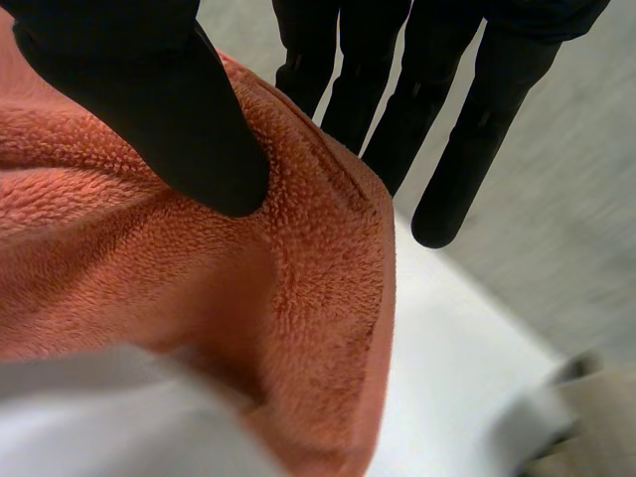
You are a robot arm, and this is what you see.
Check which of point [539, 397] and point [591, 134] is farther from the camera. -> point [591, 134]
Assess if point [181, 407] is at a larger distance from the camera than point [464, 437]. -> No.
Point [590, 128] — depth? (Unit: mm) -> 517
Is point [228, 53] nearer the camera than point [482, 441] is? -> No.
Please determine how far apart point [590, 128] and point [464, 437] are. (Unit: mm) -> 445
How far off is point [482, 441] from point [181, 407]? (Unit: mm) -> 248
